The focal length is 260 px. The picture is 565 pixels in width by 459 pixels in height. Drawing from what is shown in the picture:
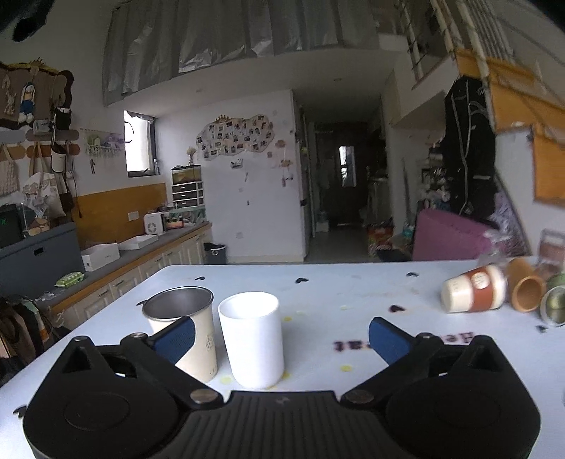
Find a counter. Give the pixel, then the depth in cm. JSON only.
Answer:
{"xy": [117, 258], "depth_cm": 161.9}

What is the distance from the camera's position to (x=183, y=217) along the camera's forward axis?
9.096ft

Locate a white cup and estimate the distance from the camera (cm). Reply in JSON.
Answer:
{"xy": [251, 340], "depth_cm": 24.2}

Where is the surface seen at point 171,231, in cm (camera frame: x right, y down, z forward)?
(-109.8, -26.4, 247.0)

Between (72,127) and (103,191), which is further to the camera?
(103,191)

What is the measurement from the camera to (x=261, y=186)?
2.759 meters

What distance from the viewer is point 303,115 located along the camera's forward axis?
10.960 ft

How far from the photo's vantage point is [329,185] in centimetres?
430.3

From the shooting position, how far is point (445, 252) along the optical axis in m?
1.016

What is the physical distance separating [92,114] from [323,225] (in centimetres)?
352.5

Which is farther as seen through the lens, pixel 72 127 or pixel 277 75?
pixel 277 75

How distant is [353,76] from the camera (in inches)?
77.90

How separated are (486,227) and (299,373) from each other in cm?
95.8

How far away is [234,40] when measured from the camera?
56.91 inches

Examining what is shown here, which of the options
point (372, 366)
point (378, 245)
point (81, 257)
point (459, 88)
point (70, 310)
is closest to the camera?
point (372, 366)

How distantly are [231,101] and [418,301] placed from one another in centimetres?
286.8

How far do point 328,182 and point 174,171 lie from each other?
8.454ft

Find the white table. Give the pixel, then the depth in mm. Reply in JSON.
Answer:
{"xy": [335, 292], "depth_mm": 493}

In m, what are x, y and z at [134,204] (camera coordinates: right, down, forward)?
(-1.510, -0.541, 2.359)

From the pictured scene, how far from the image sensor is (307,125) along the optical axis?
145.79 inches
